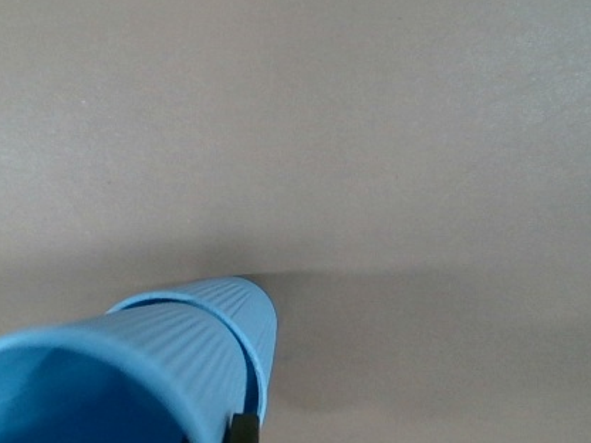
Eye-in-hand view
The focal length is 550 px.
Question: Give me the range from the camera to the held cup at (70, 428). Answer in a sentence.
Answer: From the viewpoint of this photo, the held cup at (70, 428) is 18.2 centimeters away.

Question: Give me the range from the camera to pixel (574, 220). Answer in a sentence.
Answer: From the viewpoint of this photo, pixel (574, 220) is 29.2 centimeters away.

Question: Give me the range from the camera to pixel (425, 206). Answer in a sentence.
Answer: From the viewpoint of this photo, pixel (425, 206) is 30.2 centimeters away.

Question: Give me the range from the camera to pixel (276, 199). Answer in a sentence.
Answer: From the viewpoint of this photo, pixel (276, 199) is 31.3 centimeters away.

